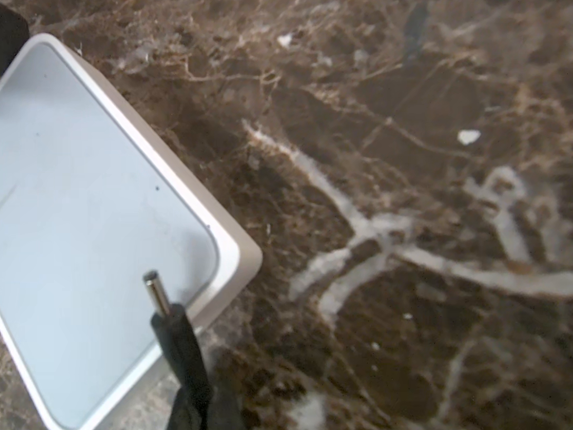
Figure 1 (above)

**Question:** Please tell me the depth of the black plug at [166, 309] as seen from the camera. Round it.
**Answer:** The estimated depth of the black plug at [166, 309] from the camera is 8 cm.

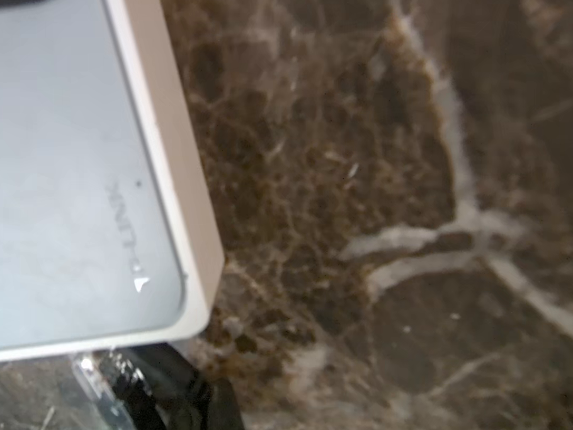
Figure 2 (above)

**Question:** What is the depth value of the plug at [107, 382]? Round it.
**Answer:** The estimated depth of the plug at [107, 382] from the camera is 9 cm.

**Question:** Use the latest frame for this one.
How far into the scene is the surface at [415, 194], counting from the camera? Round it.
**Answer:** The z-distance from the camera to the surface at [415, 194] is 8 cm.

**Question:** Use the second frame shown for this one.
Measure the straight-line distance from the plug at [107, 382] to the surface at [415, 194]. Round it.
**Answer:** The distance of the plug at [107, 382] from the surface at [415, 194] is about 9 cm.

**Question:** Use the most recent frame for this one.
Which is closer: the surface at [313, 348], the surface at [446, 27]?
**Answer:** Looking at the surface at [313, 348] and the surface at [446, 27], what sits nearer the lens is the surface at [446, 27].

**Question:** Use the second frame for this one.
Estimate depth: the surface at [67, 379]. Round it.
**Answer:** Relative to the camera, the surface at [67, 379] sits at a depth of 9 cm.

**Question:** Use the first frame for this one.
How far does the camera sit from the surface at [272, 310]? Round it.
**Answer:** Looking through the camera, the surface at [272, 310] is about 10 cm away.

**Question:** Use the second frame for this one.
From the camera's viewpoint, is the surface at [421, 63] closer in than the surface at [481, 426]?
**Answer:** Yes.

